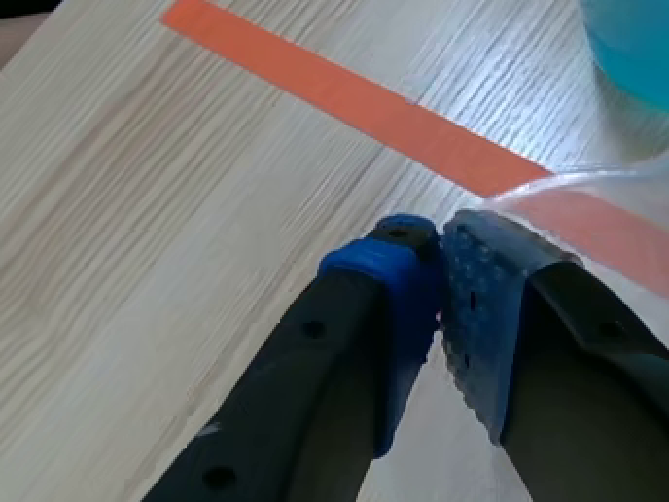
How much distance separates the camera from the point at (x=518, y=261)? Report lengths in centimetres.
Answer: 9.9 centimetres from the camera.
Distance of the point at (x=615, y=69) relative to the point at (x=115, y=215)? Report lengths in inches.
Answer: Straight line: 7.8 inches.
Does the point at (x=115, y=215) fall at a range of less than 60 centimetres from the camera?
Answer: Yes.
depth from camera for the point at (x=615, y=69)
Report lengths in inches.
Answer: Roughly 9.3 inches.
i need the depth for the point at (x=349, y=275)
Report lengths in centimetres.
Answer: Estimated at 10.2 centimetres.
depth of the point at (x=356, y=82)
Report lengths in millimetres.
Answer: About 298 millimetres.
